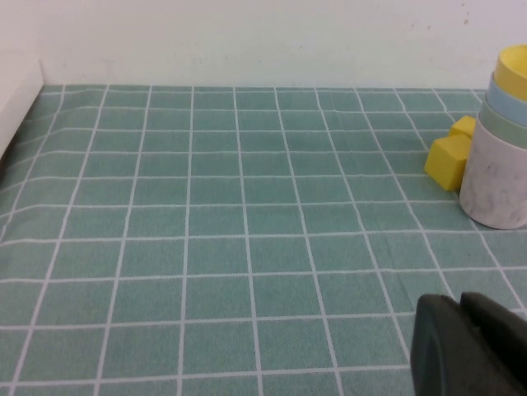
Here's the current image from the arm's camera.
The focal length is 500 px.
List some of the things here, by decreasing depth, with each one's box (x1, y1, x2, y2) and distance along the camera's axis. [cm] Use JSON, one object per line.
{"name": "yellow block", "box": [449, 116, 476, 139], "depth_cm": 49.4}
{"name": "yellow block", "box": [424, 134, 471, 191], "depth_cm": 46.5}
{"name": "stacked cups", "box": [459, 45, 527, 229], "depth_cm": 41.1}

